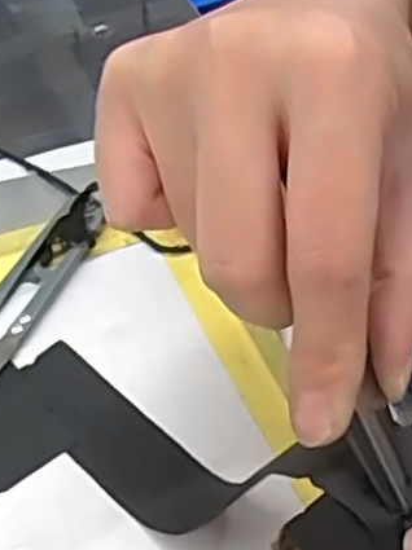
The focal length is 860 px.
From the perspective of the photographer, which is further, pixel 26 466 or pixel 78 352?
pixel 78 352

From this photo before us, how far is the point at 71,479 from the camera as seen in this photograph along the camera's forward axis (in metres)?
0.281

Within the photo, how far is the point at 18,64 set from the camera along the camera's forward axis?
0.417 meters

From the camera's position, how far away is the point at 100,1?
1.488 feet

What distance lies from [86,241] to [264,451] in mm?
112

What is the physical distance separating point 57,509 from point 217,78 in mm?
156

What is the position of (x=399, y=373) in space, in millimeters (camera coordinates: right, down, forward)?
(45, 23, 198)

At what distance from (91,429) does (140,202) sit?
0.110 metres

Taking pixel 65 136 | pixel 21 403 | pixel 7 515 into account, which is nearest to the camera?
pixel 7 515

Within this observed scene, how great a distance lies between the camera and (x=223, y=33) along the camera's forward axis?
0.612 ft

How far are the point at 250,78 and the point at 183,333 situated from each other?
153 mm

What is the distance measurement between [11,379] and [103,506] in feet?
0.201

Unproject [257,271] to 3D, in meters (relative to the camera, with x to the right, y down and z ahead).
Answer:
(0.011, -0.001, 0.184)

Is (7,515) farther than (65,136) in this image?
No

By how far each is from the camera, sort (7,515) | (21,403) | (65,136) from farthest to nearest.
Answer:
(65,136)
(21,403)
(7,515)

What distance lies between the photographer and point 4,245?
345 mm

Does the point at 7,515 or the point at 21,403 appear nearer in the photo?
the point at 7,515

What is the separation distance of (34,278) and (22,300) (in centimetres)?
1.1

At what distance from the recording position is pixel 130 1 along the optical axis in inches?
17.77

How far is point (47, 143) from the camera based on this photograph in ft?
1.260

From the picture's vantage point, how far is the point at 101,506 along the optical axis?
0.902 feet

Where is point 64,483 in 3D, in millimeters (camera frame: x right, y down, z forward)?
(-47, 69, 281)

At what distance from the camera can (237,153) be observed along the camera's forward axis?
185 millimetres
